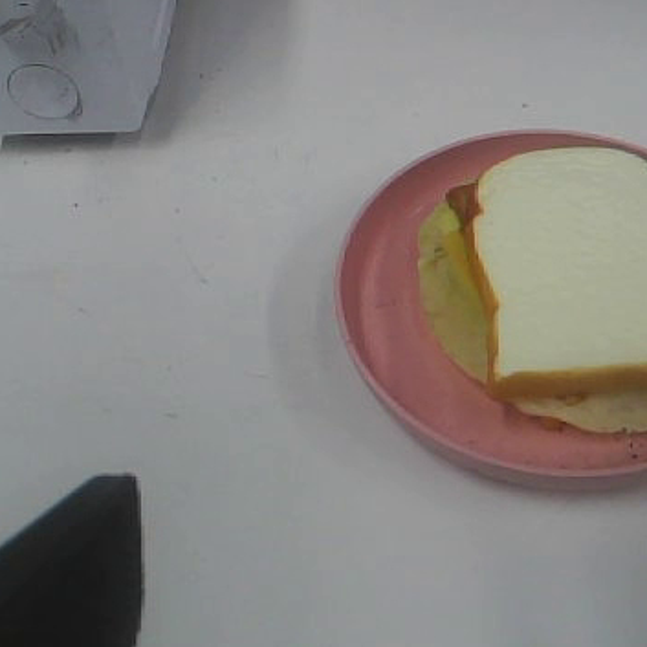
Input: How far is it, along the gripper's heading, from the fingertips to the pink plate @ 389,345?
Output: Close to 297 millimeters.
